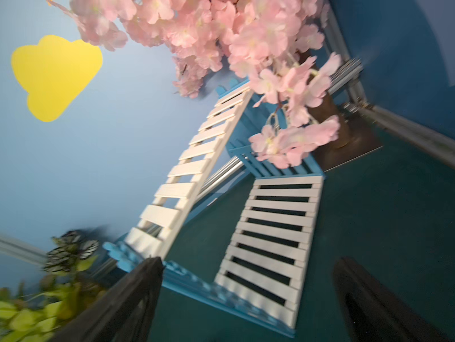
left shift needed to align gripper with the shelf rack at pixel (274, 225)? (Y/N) N
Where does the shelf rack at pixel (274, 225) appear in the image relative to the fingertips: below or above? above
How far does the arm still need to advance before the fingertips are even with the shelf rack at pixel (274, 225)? around 11.2 in
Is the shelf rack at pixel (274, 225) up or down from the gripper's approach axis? down
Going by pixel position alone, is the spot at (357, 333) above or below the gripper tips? below
